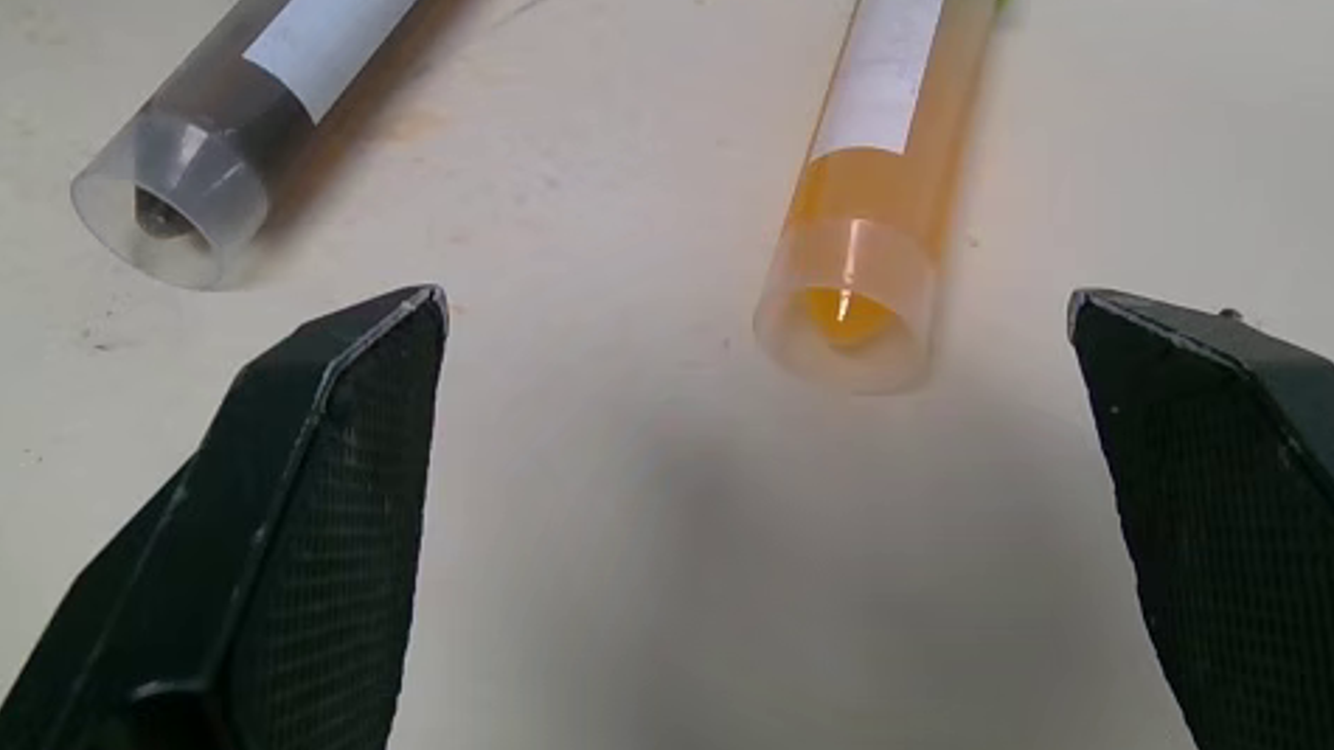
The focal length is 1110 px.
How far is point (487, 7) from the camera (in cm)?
26.1
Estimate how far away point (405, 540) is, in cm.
8.7
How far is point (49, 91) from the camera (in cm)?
23.3
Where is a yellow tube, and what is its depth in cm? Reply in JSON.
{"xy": [849, 299], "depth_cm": 18.8}
